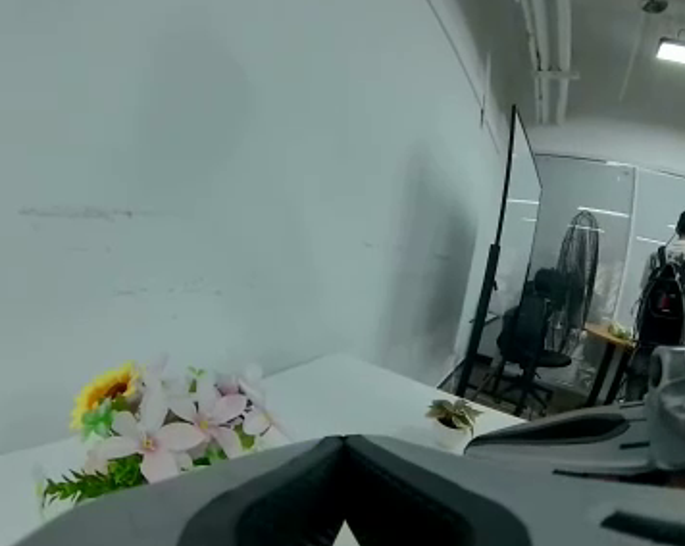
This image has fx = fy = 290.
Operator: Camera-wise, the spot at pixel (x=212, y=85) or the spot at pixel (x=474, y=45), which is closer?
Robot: The spot at pixel (x=212, y=85).
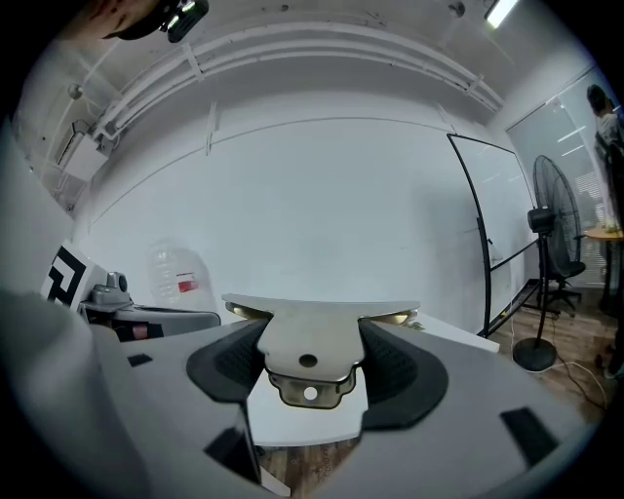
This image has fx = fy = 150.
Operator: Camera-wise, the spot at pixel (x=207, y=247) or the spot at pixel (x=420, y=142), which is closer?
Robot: The spot at pixel (x=207, y=247).
